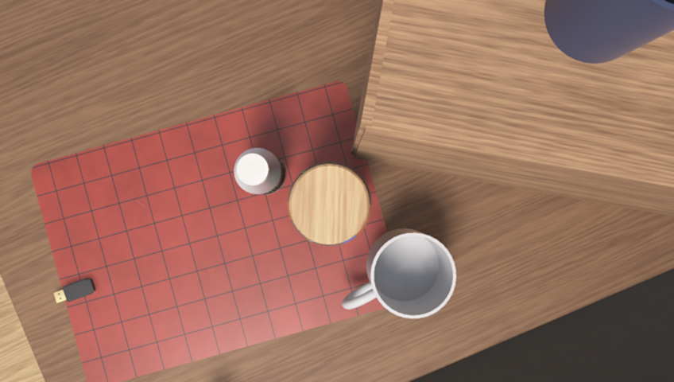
Q: For this image, is the camera closer to the surface at (130, 80) or not, when compared with the bottle at (260, 172)? Yes or no?
A: No.
Q: For this image, is the camera closer to the jar at (329, 204) or not, when compared with the plug at (75, 290)? Yes or no?
A: Yes.
Q: For this image, is the camera closer to the surface at (317, 181) or not, when compared with the surface at (673, 254)? Yes or no?
A: Yes.
Q: Distance, the bottle at (260, 172) to the jar at (329, 204) (inches)?
A: Around 3.2 inches.
Q: From this vantage point, how far off is the mug at (407, 274) (inches)?
A: Around 26.0 inches.
Q: Has the surface at (304, 244) got more than 11 inches of space between it and the camera? Yes or no?
A: Yes.
Q: How far away does the surface at (449, 256) sit from the point where this was shot (inches)?
A: Around 22.9 inches.
